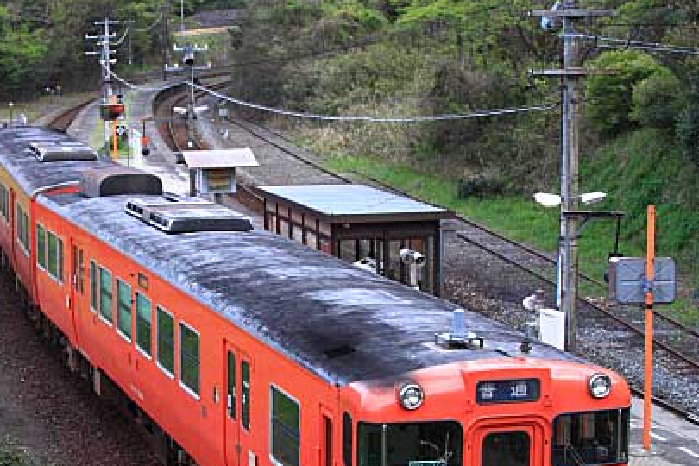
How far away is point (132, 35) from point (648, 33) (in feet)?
144

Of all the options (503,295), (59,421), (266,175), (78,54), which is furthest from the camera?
(78,54)

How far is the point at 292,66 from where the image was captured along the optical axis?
4750 cm

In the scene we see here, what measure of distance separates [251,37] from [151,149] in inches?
394

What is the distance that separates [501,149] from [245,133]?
13.1 m

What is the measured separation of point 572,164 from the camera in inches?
618

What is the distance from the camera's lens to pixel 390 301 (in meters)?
11.3

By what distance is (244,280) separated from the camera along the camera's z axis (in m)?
12.0

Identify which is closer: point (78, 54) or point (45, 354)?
point (45, 354)

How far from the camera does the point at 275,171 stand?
37625mm

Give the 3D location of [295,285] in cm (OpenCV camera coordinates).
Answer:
(-46, 45, 1169)

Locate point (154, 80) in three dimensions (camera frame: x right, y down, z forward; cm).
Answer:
(-1003, -790, 7002)

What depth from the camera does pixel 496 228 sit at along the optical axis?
30313 millimetres

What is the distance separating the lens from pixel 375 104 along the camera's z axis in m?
41.7

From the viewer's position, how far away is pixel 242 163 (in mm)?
26639

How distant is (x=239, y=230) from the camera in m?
15.3

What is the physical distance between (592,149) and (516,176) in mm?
1865

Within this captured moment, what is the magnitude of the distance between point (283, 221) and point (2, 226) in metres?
6.06

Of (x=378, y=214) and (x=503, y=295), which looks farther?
(x=503, y=295)

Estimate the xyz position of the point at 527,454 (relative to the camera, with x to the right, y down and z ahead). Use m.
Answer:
(1.18, 1.49, 9.40)

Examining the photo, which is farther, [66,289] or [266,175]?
[266,175]

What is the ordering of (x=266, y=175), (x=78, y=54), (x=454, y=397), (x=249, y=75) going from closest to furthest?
1. (x=454, y=397)
2. (x=266, y=175)
3. (x=249, y=75)
4. (x=78, y=54)

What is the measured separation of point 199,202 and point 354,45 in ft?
94.1
